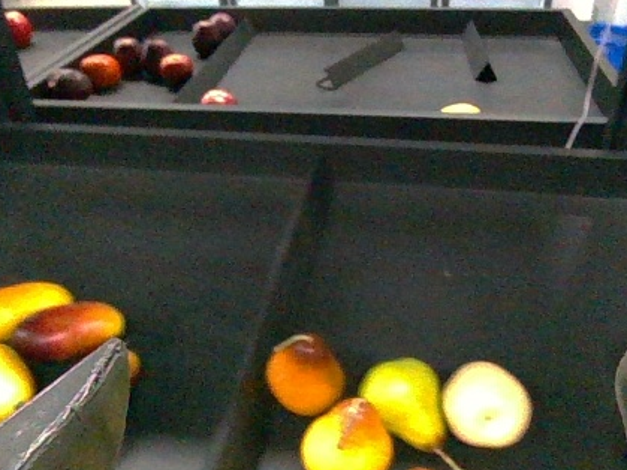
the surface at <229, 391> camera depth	62.0 centimeters.
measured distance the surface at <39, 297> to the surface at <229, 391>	26.1 centimeters.
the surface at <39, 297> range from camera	69.8 centimeters.
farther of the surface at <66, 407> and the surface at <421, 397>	The surface at <421, 397>.
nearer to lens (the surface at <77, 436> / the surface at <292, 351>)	The surface at <77, 436>.
